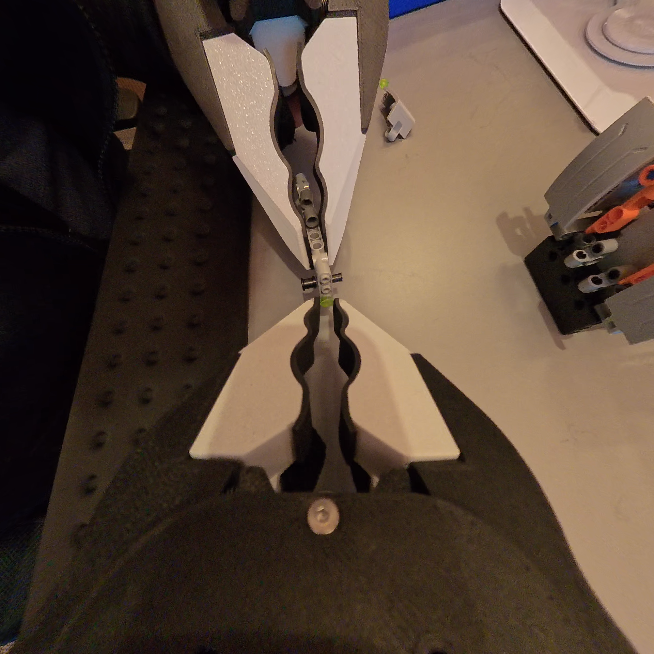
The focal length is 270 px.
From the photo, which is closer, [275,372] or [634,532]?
[275,372]

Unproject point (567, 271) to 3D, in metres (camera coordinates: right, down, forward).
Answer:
(0.136, -0.031, 0.155)

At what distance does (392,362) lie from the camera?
91 millimetres

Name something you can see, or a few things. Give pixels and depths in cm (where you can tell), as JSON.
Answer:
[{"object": "dark studded mat", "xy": [149, 283], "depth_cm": 17.9}, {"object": "small lime-green stud", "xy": [325, 301]}]

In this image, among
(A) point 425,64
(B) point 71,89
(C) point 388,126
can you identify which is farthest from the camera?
(A) point 425,64

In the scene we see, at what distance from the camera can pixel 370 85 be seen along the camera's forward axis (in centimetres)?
12.2

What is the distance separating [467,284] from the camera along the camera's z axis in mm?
184

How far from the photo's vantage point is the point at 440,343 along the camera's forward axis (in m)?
0.17

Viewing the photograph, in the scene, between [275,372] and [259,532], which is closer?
[259,532]

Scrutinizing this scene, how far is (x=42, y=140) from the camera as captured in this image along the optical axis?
7.21 inches

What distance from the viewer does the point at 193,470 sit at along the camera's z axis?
6.0 cm

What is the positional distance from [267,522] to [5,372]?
0.19 metres

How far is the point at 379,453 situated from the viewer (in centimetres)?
6.7

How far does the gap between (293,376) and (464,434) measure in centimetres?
4.9

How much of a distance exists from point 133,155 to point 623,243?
1.079 ft

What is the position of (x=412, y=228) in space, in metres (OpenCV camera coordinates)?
(0.063, -0.073, 0.202)

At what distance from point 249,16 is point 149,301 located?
15.1cm

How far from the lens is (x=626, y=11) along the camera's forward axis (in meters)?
0.24
